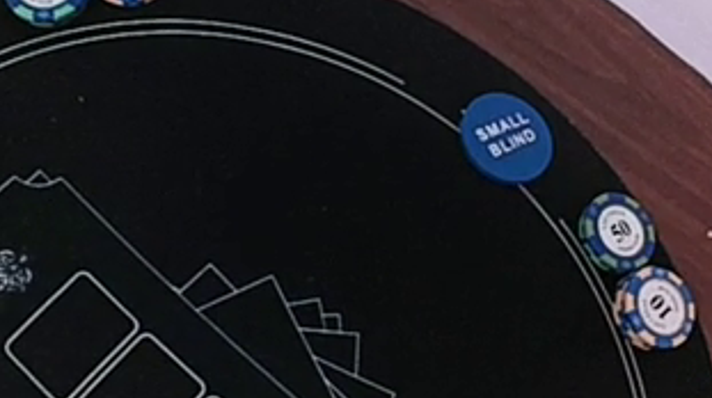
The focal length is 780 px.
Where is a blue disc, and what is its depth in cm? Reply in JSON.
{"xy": [504, 131], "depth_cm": 37.7}
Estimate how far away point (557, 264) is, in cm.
36.1
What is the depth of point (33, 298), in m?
0.272
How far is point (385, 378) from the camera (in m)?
0.310
